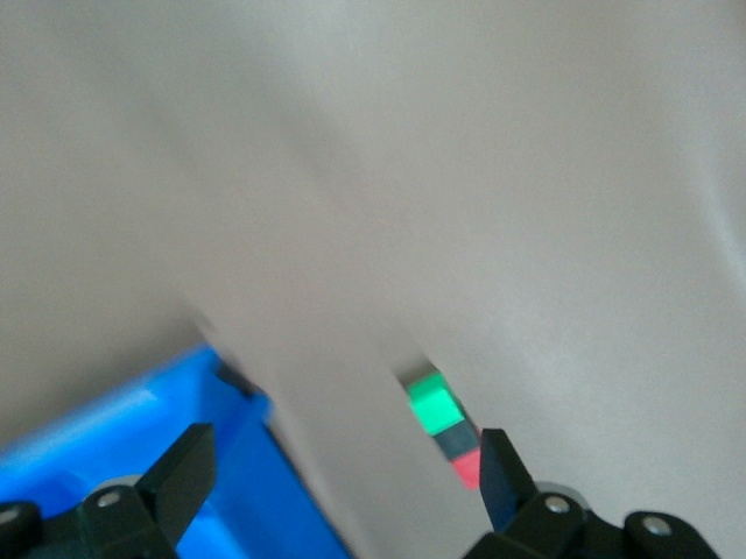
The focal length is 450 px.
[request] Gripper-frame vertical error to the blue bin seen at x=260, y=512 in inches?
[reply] 5.1 in down.
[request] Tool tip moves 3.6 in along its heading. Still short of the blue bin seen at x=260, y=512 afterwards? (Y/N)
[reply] Y.
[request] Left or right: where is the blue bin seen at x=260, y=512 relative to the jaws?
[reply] Left.
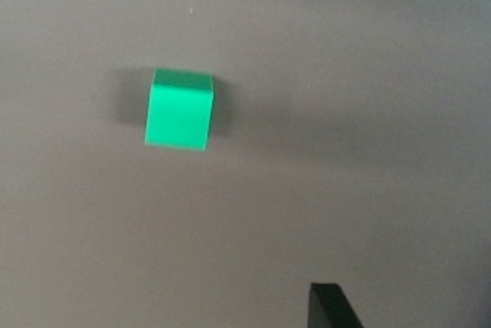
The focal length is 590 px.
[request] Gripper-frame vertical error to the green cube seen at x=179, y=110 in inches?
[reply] 1.6 in up.
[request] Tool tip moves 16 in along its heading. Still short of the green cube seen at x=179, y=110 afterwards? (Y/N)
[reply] N.
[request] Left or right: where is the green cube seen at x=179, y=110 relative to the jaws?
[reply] Right.
